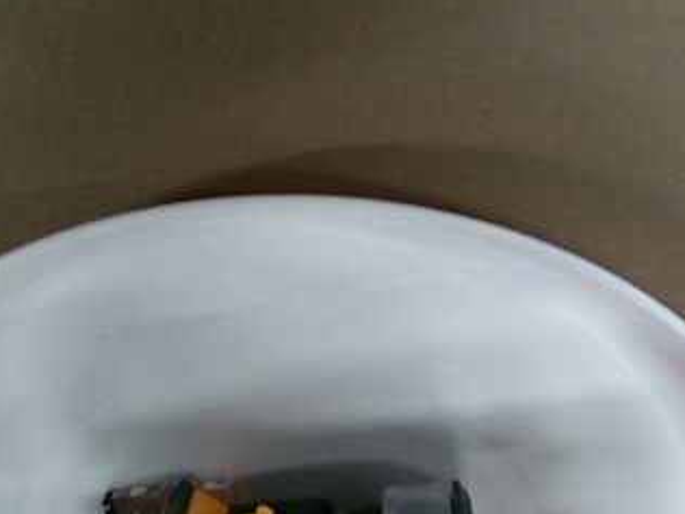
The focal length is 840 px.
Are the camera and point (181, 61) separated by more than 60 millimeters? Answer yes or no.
Yes.
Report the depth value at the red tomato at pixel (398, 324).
There isn't a red tomato in this view.
